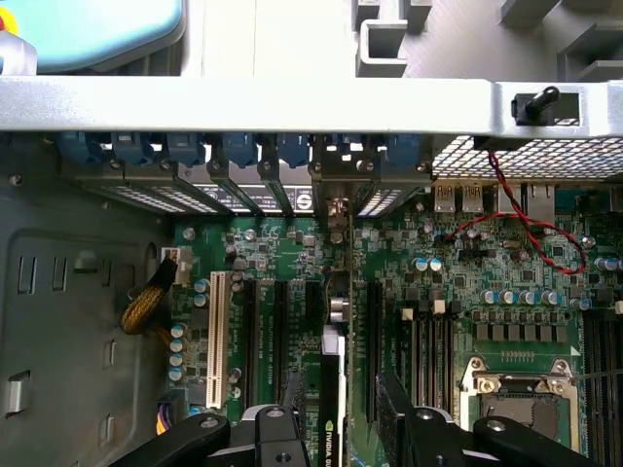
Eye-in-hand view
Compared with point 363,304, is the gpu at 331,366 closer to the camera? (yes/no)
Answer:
Yes.
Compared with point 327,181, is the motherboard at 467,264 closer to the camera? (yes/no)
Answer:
No.
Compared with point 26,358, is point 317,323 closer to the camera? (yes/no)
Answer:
No.
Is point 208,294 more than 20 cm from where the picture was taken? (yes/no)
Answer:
Yes.
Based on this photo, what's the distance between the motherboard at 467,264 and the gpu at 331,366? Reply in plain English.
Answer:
The real-world distance between the motherboard at 467,264 and the gpu at 331,366 is approximately 12.9 cm.
